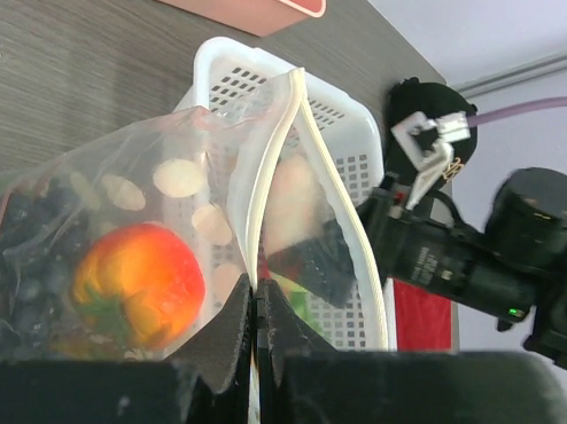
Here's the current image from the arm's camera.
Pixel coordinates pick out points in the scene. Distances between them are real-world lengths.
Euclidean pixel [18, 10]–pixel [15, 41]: 26 millimetres
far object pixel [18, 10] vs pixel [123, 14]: pixel [123, 14]
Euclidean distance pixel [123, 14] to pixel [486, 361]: 453 millimetres
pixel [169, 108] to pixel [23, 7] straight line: 142 millimetres
